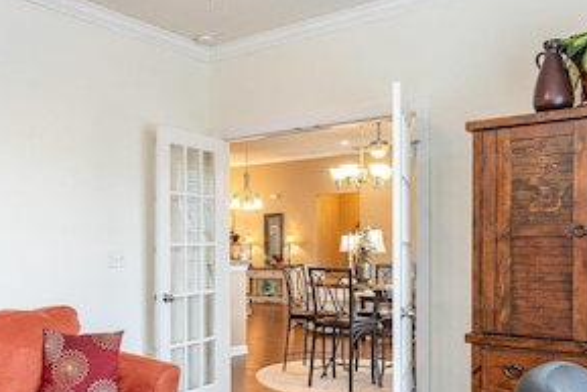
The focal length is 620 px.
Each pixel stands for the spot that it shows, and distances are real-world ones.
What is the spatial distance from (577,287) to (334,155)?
8.59 meters

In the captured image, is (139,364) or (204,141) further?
(204,141)

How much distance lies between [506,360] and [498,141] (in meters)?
1.10

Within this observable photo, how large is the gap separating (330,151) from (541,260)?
310 inches

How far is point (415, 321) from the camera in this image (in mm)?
3985

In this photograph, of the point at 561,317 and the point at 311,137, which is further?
the point at 311,137

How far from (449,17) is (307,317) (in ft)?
10.7

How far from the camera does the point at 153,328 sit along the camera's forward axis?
14.6 feet

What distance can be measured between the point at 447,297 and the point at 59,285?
2.47m

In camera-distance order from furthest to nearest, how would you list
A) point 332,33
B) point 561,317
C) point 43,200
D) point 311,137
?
point 311,137
point 332,33
point 43,200
point 561,317

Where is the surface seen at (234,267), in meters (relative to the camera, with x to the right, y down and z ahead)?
(-0.72, 0.85, 7.27)

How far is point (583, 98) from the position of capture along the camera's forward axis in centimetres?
330

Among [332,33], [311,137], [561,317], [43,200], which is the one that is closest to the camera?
[561,317]

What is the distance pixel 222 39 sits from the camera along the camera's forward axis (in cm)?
493

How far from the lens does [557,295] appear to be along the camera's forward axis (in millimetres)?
3163

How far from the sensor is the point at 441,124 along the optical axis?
411cm

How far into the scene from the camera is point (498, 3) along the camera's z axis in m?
3.98

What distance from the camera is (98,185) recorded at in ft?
13.7

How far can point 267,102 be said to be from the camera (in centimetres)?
485

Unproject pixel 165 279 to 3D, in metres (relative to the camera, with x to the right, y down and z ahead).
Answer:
(-0.93, 0.61, 4.36)

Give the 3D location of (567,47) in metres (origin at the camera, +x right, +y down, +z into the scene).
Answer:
(1.30, -0.70, 3.31)

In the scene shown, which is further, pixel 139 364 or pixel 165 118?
pixel 165 118

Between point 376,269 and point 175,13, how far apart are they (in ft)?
14.6
